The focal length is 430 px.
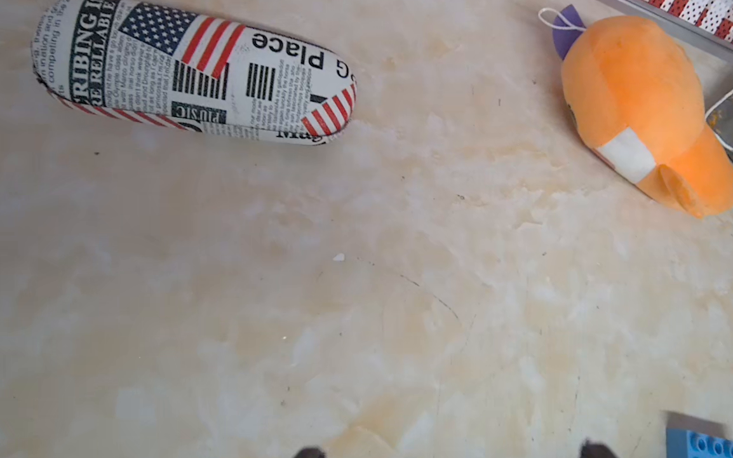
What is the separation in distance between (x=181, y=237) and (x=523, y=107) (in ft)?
0.891

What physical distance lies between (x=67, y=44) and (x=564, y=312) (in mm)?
336

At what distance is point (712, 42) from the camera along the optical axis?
48.8 cm

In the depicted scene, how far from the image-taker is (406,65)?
33.7cm

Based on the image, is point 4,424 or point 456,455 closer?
point 4,424

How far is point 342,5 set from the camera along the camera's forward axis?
13.45 inches

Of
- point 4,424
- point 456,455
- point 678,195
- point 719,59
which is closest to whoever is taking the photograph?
point 4,424

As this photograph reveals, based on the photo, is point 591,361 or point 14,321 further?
point 591,361

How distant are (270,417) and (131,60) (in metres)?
0.194

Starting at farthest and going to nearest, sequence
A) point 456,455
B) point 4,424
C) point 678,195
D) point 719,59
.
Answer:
point 719,59 > point 678,195 > point 456,455 > point 4,424

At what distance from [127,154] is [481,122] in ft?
0.780

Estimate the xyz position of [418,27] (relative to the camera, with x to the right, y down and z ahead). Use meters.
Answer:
(0.045, -0.156, 0.353)

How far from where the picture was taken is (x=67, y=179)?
26.6 centimetres

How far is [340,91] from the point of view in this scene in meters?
0.282

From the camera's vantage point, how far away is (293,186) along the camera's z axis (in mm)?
289

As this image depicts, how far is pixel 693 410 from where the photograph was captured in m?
0.296

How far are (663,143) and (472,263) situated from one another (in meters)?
0.169

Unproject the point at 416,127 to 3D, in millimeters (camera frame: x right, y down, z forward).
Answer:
(40, -72, 322)

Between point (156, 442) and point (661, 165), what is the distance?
0.367m

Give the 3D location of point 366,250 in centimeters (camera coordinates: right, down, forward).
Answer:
(0.3, 1.3, 28.5)

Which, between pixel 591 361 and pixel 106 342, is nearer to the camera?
pixel 106 342

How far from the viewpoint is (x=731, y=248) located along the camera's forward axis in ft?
1.166

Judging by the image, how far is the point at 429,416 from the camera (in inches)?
10.25
